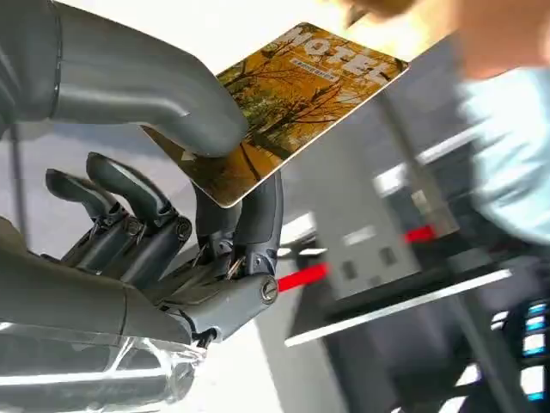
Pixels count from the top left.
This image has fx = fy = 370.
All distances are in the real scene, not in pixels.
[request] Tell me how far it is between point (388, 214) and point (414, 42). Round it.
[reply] The distance of point (388, 214) from point (414, 42) is about 57 centimetres.
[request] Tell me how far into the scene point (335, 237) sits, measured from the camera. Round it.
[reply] From the look of it, point (335, 237) is 103 centimetres from the camera.
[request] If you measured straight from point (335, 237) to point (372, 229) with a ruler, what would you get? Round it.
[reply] The straight-line distance between point (335, 237) and point (372, 229) is 10 centimetres.
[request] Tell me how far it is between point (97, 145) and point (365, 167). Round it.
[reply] Straight-line distance, point (97, 145) to point (365, 167): 122 centimetres.
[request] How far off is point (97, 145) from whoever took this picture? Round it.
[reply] The z-distance from the camera to point (97, 145) is 164 centimetres.
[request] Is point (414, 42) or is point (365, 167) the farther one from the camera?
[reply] Of point (414, 42) and point (365, 167), the camera is farther from point (365, 167).
